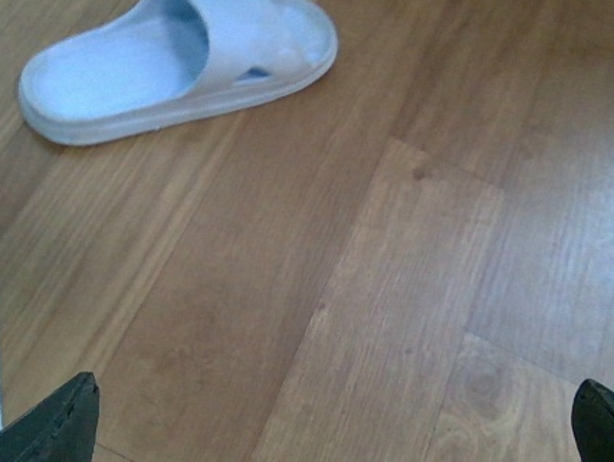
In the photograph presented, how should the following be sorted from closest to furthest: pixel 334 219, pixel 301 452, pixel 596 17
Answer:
pixel 301 452
pixel 334 219
pixel 596 17

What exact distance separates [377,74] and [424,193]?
0.359 ft

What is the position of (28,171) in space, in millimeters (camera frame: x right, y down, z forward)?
(-185, -39, 375)

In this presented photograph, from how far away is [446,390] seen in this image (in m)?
0.377

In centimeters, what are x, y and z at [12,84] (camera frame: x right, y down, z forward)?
(-20.7, -10.3, 40.0)

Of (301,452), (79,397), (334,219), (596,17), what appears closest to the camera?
(79,397)

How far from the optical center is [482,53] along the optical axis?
514 millimetres

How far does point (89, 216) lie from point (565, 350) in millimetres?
348

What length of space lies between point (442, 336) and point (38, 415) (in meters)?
0.345

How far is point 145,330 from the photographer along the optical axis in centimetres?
35.0

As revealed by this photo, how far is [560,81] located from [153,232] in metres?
0.384

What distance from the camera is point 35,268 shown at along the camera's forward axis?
350 mm

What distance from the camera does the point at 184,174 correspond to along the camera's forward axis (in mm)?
398

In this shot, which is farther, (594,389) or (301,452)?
(301,452)

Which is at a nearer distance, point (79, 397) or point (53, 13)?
point (79, 397)

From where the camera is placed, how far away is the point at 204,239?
1.256 feet

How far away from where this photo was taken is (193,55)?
0.418 m

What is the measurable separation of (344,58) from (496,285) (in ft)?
0.709

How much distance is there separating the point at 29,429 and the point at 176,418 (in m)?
0.271

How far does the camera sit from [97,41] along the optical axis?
411 mm

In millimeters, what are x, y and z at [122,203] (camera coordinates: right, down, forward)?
(-123, -18, 380)

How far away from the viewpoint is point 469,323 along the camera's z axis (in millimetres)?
406

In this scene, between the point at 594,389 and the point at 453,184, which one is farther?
the point at 453,184
